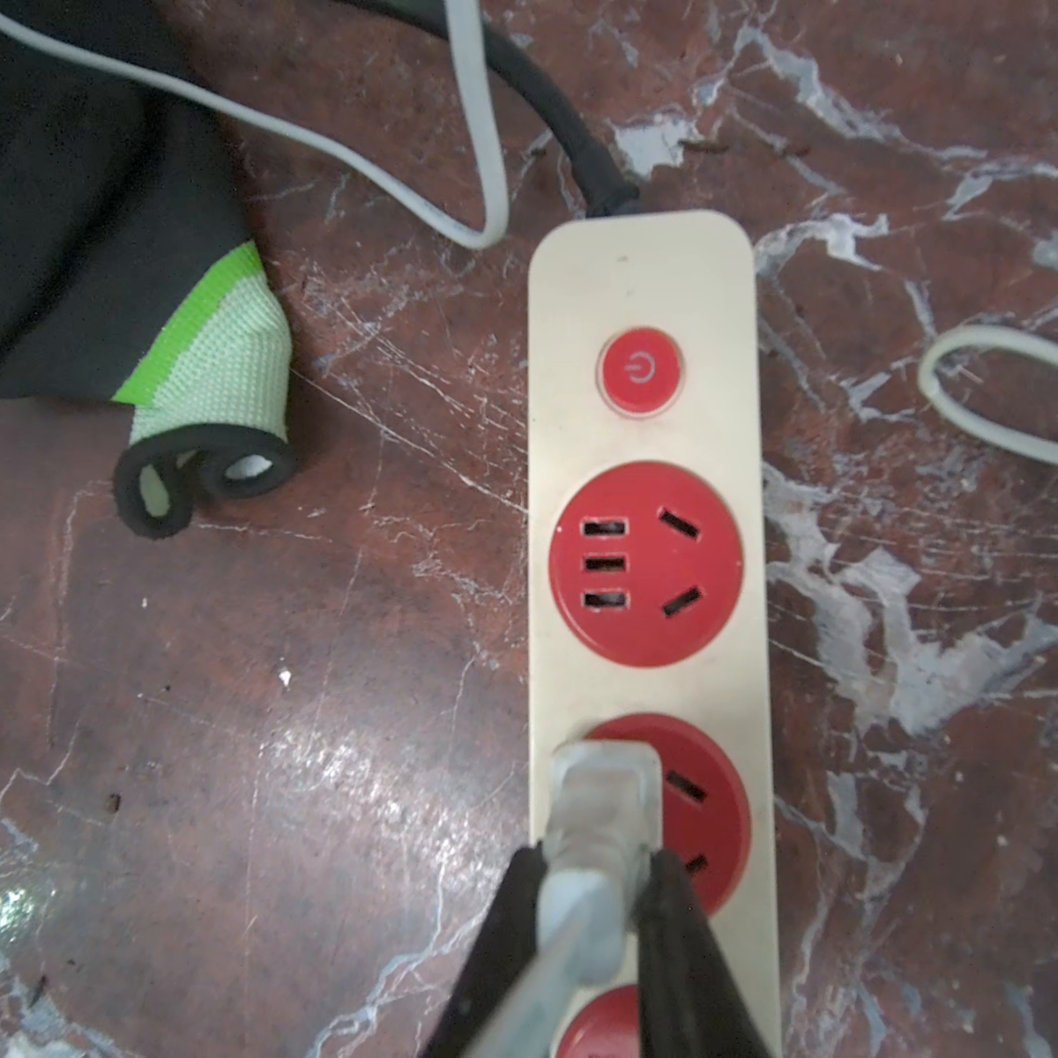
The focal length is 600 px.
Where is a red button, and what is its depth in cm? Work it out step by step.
Location: (642, 358)
Edges: (640, 328), (640, 415)
Size in pixels = 415 - 328 = 87 px
True size ≈ 1.6 cm
Distance = focal length · true size / size in pixels = 600 · 1.6 / 87 = 11.0 cm
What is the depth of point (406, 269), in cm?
15.7
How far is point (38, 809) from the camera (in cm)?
15.8
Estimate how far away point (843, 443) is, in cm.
14.1
